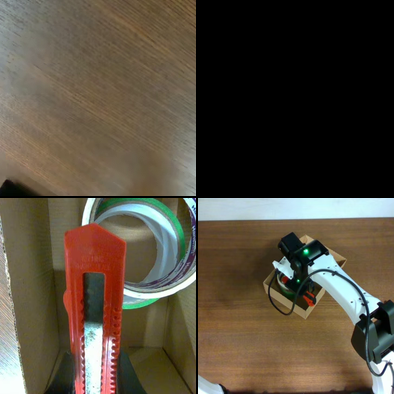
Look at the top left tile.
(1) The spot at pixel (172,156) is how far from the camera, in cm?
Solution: 24.1
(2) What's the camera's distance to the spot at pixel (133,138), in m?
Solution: 0.243
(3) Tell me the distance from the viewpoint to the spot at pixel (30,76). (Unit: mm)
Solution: 241
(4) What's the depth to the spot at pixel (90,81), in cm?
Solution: 22.6
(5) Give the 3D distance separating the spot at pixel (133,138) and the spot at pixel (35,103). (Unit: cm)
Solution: 8.6
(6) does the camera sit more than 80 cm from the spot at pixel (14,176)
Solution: no
